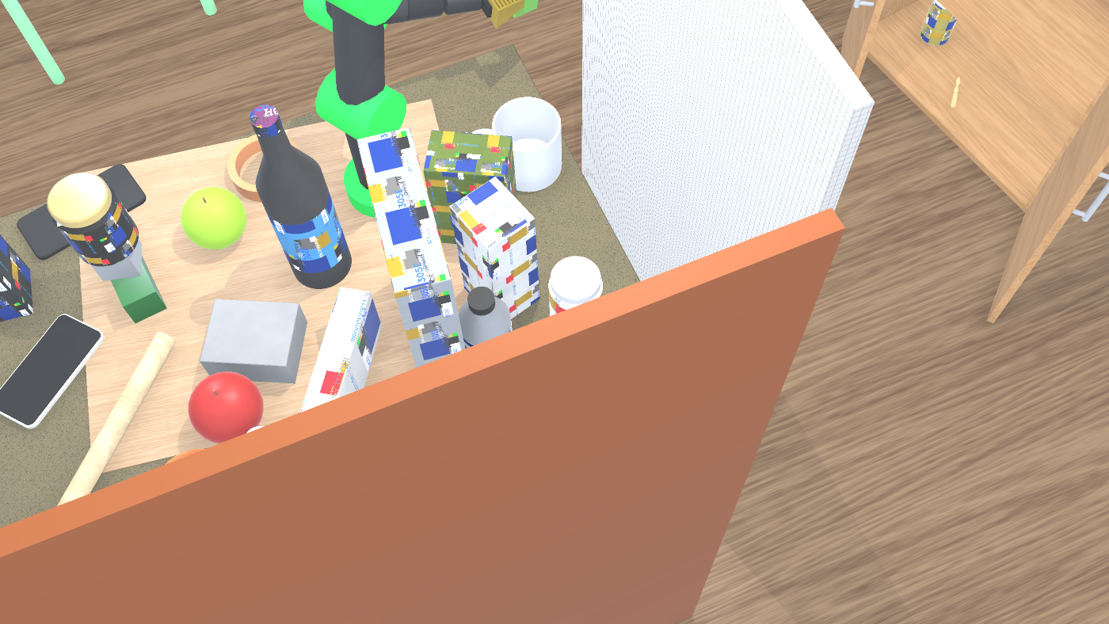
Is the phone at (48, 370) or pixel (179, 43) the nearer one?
The phone at (48, 370) is closer to the camera.

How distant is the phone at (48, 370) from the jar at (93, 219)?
roughly 0.23 m

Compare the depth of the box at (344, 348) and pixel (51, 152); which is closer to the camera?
That would be the box at (344, 348).

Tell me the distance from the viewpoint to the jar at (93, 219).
That's 1.25 m.

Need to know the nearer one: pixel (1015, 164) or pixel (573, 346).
Pixel (573, 346), by the look of it.

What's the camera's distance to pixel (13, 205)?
It's 2.39 m away.

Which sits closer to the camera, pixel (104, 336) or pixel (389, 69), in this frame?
Pixel (104, 336) is closer.

